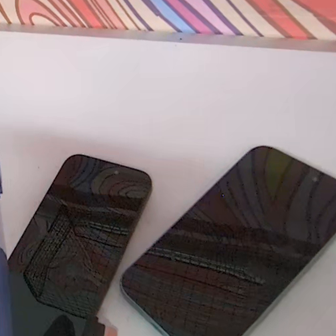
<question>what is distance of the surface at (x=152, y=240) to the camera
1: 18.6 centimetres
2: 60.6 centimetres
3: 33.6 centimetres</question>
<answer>3</answer>
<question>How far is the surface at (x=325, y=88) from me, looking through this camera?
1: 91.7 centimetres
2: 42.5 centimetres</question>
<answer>2</answer>
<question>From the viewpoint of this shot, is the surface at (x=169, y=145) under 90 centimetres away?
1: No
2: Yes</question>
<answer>2</answer>
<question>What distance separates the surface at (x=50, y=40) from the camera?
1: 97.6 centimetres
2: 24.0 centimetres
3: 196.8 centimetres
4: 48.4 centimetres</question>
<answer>4</answer>
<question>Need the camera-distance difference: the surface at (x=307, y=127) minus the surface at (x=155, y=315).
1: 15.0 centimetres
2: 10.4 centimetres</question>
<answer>2</answer>
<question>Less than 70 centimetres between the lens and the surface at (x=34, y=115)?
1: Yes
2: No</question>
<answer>1</answer>
